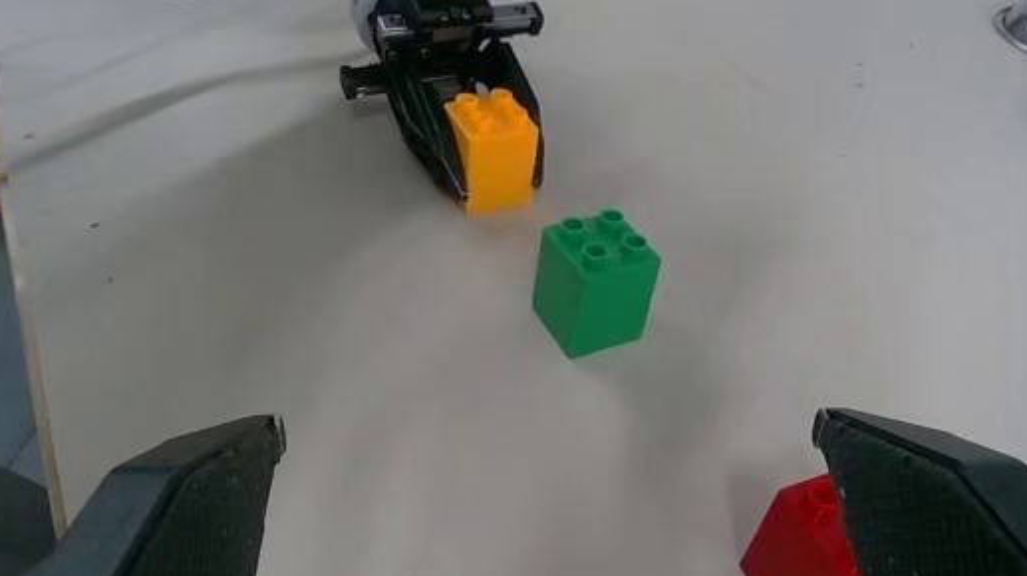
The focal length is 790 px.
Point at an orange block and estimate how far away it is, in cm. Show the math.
Location: (495, 132)
Edge pixels: (487, 96), (511, 205)
Size in pixels = √((511 − 487)² + (205 − 96)²) = 112 px
Actual size ≈ 4.6 cm
Distance = focal length × actual size ÷ size in pixels = 790 × 4.6 ÷ 112 = 32.4 cm
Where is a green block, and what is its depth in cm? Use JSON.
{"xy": [596, 265], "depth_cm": 26.4}
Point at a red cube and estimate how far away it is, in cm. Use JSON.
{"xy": [799, 563], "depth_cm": 20.4}
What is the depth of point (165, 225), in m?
0.32
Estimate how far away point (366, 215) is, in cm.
33.5
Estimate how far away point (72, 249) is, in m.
0.31
